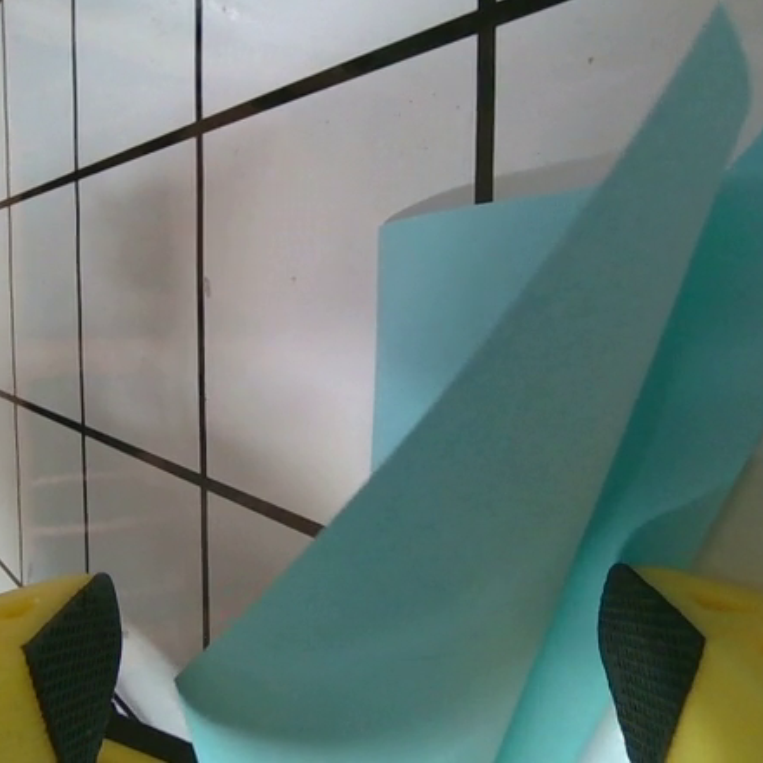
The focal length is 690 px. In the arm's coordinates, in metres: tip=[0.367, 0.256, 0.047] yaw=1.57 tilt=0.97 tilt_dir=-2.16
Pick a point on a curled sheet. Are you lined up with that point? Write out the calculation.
Curled sheet: at (593, 351)
Where the gripper would land if lowered straight down: (363, 605)
Gap right in the image ≈ 0.021 m
Gap up in the image ≈ 0.034 m
Image right, in the arm's axes = (cos(yaw), sin(yaw)) = (cos(1.57), sin(1.57)) = (0.001, 1.000)
Image up, in the arm's axes = (-sin(yaw), cos(yaw)) = (-1.000, 0.001)
Move = gap right · image right + gap up · image up = 0.021 · (0.001, 1.000) + 0.034 · (-1.000, 0.001) = (-0.034, 0.021) m
Goal = tip + move = (0.367, 0.256) + (-0.034, 0.021) = (0.333, 0.277) m
Length of the move = √((-0.034)² + 0.021²) = 0.040 m
Lined up (within 0.02 m)? 0.040 ≥ 0.02, so no
